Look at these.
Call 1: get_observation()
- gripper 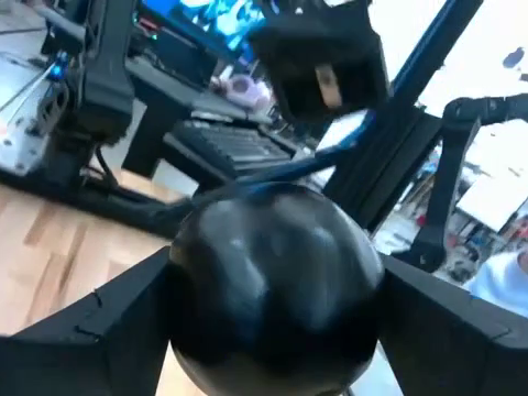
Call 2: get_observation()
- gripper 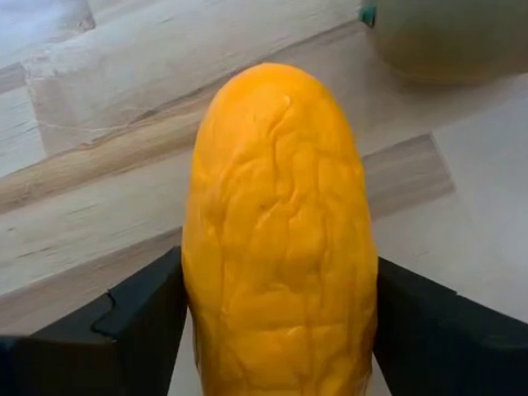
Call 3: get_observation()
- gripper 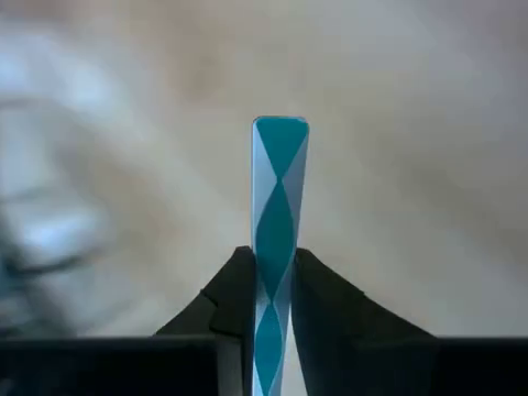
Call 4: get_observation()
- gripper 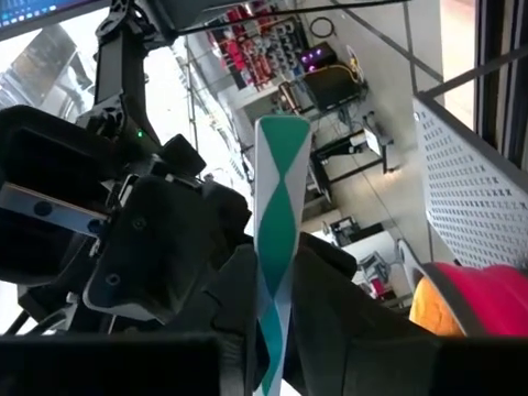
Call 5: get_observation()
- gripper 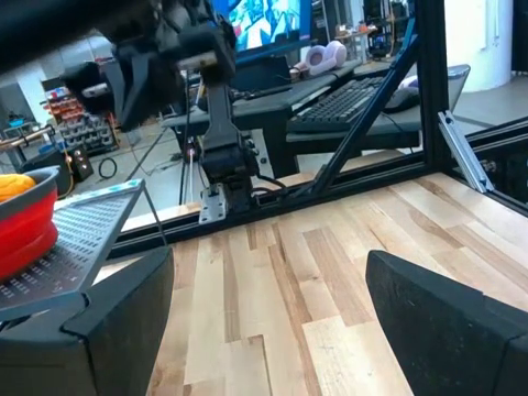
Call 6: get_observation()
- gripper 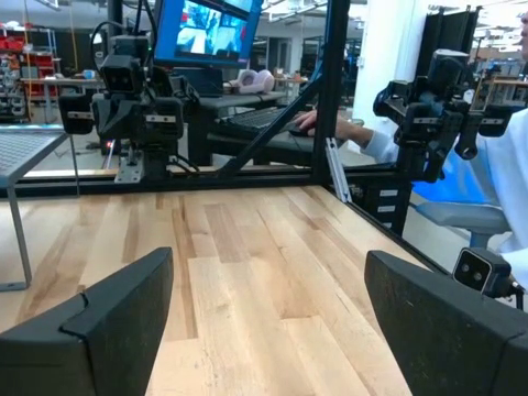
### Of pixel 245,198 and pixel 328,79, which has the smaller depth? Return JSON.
{"estimate": "pixel 245,198"}

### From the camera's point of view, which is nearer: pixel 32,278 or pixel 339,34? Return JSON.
{"estimate": "pixel 32,278"}

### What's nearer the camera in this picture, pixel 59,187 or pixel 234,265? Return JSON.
{"estimate": "pixel 234,265"}

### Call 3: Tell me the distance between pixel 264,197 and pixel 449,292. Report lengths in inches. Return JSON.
{"estimate_in": 3.5}

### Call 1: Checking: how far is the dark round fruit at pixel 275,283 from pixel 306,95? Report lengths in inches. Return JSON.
{"estimate_in": 5.6}

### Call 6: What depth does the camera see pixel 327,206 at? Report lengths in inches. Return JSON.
{"estimate_in": 20.2}

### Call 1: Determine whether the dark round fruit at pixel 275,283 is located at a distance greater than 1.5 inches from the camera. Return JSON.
{"estimate": true}

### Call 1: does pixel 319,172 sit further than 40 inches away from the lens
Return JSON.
{"estimate": false}

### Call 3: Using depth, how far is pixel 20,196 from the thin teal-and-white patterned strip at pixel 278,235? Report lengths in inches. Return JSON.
{"estimate_in": 16.5}

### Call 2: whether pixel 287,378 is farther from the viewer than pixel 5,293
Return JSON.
{"estimate": false}

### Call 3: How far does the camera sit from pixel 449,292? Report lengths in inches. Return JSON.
{"estimate_in": 5.3}

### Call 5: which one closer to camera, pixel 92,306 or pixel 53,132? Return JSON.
{"estimate": "pixel 92,306"}

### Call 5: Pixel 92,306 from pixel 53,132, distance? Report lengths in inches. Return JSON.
{"estimate_in": 195.8}

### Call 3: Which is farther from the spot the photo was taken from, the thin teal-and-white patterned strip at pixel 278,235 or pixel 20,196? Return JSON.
{"estimate": "pixel 20,196"}

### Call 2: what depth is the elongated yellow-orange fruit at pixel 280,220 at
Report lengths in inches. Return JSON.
{"estimate_in": 3.0}

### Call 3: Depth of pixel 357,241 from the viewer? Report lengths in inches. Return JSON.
{"estimate_in": 5.9}

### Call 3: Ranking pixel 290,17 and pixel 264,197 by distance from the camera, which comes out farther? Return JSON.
{"estimate": "pixel 290,17"}

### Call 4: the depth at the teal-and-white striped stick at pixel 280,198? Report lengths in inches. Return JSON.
{"estimate_in": 3.5}

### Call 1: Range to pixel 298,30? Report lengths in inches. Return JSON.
{"estimate_in": 6.4}

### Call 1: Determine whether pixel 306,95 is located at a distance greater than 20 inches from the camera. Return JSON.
{"estimate": false}

